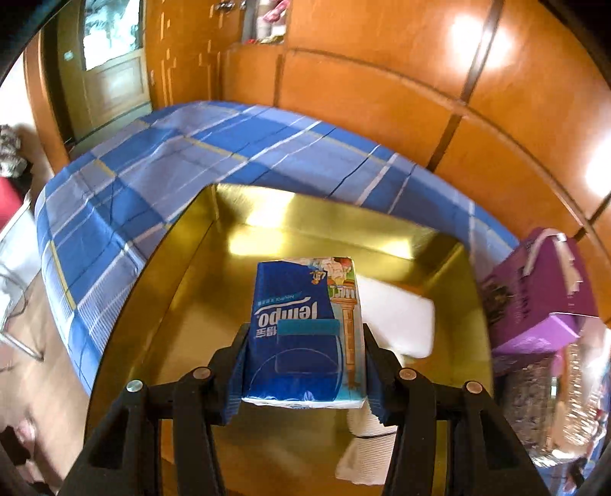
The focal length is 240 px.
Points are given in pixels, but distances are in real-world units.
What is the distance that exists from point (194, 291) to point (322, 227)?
141 mm

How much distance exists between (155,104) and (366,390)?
1.991 meters

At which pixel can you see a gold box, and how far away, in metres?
[183,290], 0.196 metres

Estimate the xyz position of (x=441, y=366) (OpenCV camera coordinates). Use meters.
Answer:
(0.131, 0.095, 0.180)

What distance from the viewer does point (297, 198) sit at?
21.9 centimetres

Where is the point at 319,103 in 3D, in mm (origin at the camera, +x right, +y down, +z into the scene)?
(34, -357, 424)

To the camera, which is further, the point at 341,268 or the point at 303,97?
the point at 303,97

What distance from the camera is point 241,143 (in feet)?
1.160

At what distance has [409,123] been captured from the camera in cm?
35.5

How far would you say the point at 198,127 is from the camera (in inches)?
15.17

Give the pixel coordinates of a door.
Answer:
[110,76]

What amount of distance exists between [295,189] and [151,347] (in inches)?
9.59

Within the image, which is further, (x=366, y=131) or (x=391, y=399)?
(x=366, y=131)

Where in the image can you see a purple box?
(534,297)

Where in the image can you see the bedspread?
(161, 168)

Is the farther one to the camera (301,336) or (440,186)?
(440,186)

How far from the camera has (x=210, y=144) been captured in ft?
1.130

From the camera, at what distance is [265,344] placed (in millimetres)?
94

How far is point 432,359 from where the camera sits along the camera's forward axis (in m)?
0.184

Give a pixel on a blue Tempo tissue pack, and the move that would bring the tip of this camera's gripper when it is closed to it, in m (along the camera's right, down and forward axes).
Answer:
(304,328), offset (0.001, -0.009, -0.035)

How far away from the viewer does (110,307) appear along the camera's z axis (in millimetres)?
168

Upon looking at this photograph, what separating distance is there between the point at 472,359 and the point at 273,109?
1.927 ft
